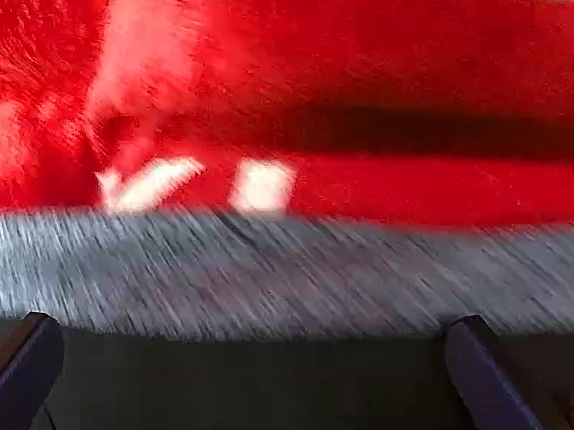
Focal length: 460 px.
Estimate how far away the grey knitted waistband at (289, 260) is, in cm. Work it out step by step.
Actual size ~ 3.5 cm
Endpoints: (284, 337), (292, 218)
Size in pixels = sqrt((292 - 284)**2 + (337 - 218)**2) = 119 px
Distance from the camera = focal length * actual size / size in pixels = 460 * 3.5 / 119 = 13.5 cm
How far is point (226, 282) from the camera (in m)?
0.130
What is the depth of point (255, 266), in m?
0.131
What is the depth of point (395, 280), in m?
0.127
